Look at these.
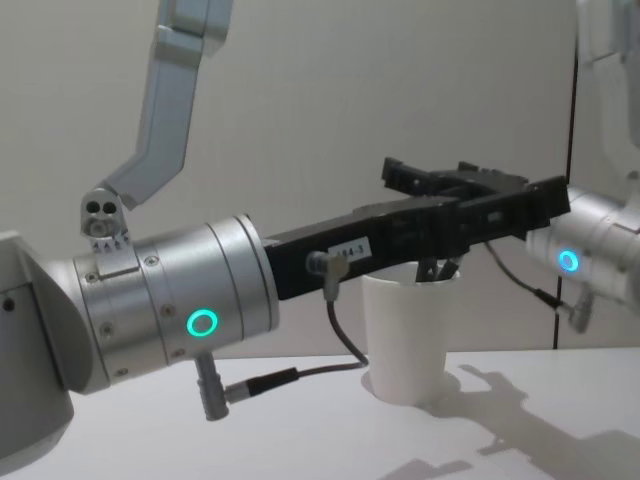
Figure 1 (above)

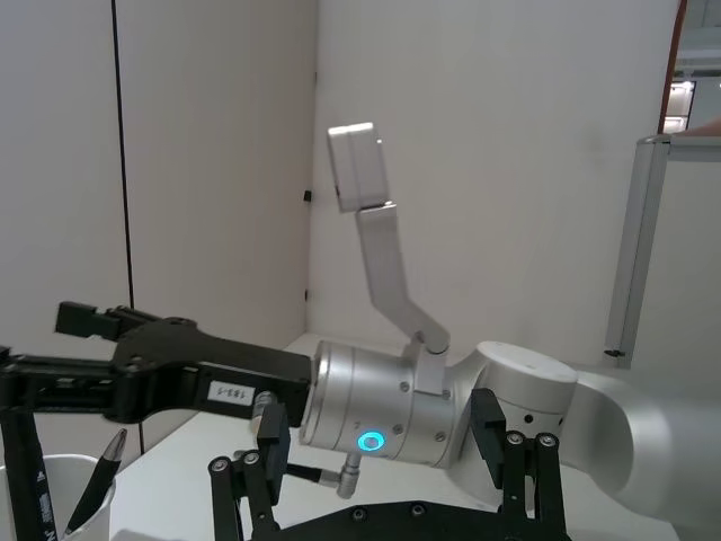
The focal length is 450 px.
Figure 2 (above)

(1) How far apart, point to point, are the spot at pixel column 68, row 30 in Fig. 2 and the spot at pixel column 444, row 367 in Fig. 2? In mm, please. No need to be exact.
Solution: 360
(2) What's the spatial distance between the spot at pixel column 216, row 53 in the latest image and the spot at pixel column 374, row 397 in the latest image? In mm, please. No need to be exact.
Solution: 419
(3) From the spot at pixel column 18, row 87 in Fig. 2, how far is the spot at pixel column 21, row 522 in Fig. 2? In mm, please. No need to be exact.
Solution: 276
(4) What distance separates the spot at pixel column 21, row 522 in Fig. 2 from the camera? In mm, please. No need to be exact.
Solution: 196
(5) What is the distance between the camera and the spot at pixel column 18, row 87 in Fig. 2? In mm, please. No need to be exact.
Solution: 306
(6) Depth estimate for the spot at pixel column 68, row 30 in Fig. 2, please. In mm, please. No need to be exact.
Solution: 327
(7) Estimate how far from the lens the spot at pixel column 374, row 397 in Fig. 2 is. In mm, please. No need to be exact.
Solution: 226
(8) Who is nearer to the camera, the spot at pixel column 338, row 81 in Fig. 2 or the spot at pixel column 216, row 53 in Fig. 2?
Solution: spot at pixel column 216, row 53 in Fig. 2
